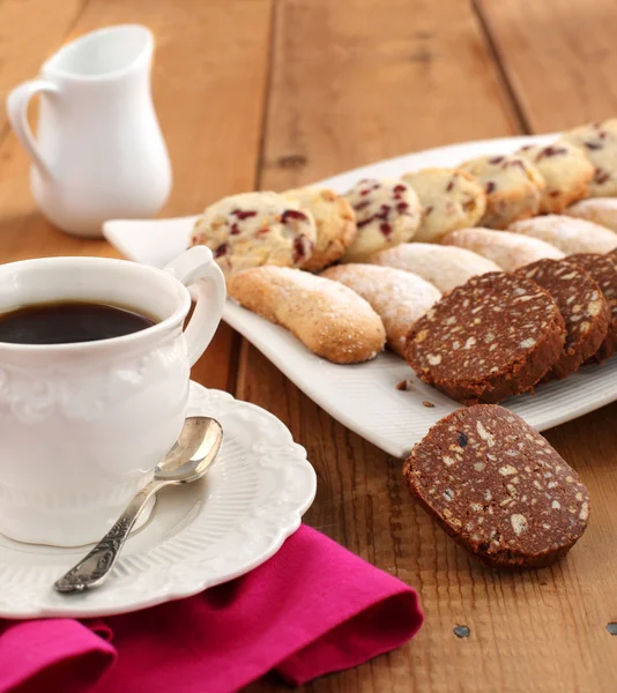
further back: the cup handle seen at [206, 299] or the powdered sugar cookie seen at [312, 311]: The powdered sugar cookie.
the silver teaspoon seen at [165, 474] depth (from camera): 0.505 meters.
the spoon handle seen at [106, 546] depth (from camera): 0.460 meters.
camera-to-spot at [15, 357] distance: 0.450 meters.
